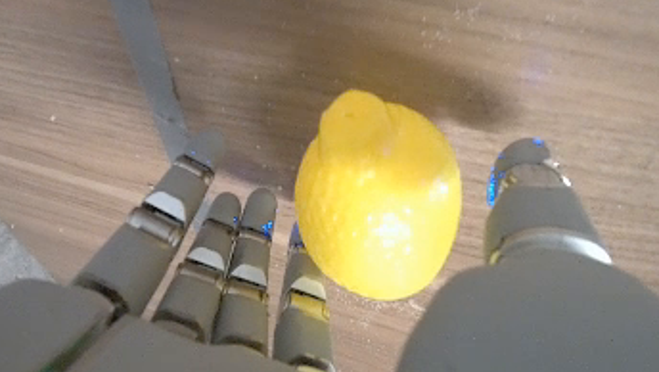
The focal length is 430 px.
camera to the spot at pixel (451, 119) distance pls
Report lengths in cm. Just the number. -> 16.3
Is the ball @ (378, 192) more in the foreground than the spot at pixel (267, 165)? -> yes
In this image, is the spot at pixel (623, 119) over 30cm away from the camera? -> no
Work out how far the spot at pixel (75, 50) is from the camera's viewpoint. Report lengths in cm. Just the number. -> 18.8
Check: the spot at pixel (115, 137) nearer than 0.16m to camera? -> no
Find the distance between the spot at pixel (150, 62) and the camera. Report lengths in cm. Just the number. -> 18.0
